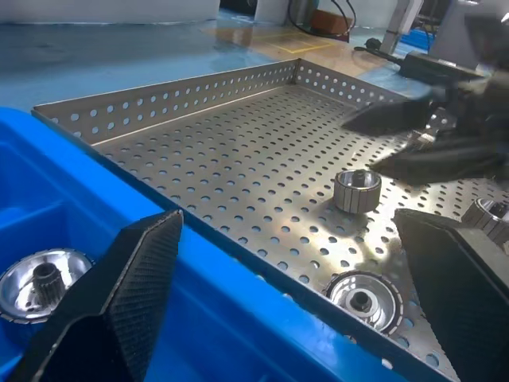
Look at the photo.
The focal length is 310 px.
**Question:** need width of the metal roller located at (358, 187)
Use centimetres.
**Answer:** About 3 cm

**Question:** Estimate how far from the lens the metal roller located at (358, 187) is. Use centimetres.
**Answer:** About 25 cm

